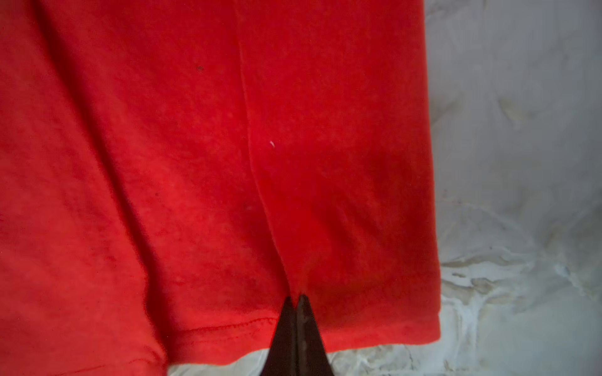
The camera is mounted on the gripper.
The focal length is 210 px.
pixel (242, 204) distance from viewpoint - 10.1 cm.
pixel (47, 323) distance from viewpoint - 10.3 cm.
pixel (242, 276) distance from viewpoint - 10.8 cm.
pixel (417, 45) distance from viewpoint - 9.7 cm.
